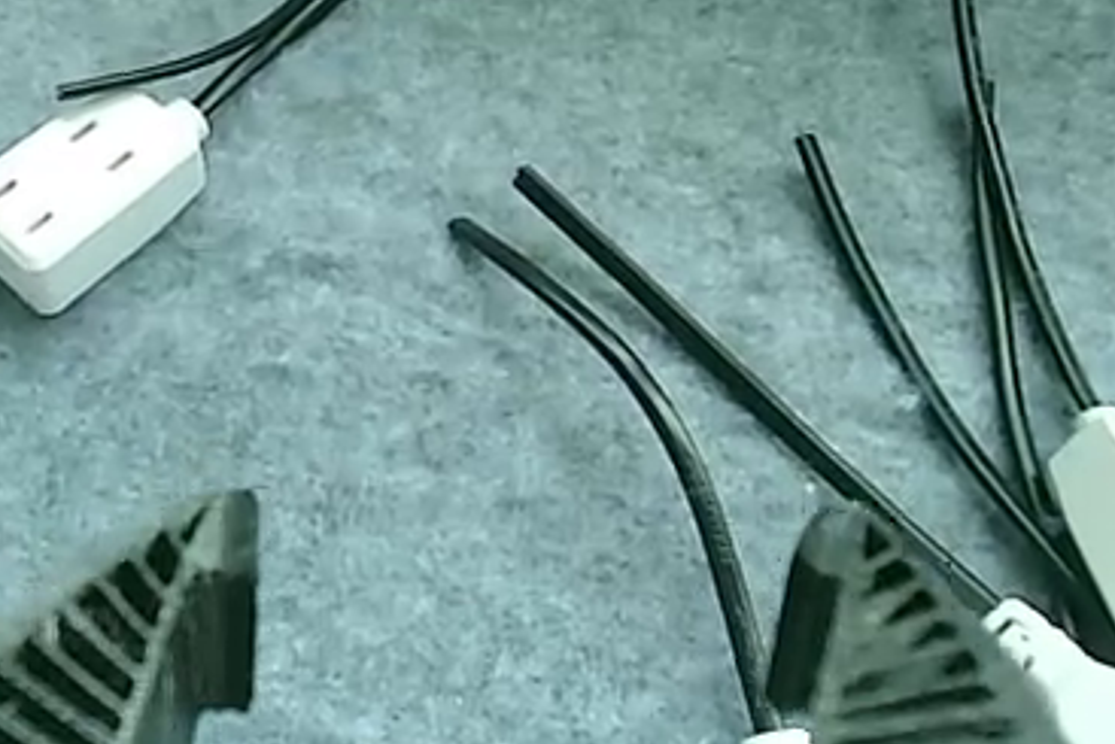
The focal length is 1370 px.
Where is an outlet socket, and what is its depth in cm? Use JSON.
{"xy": [80, 198], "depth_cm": 28.8}
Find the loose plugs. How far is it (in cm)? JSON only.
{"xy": [1113, 718], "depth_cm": 21.7}
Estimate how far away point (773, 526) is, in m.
0.265
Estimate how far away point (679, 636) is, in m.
0.255
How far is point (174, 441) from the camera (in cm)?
28.0
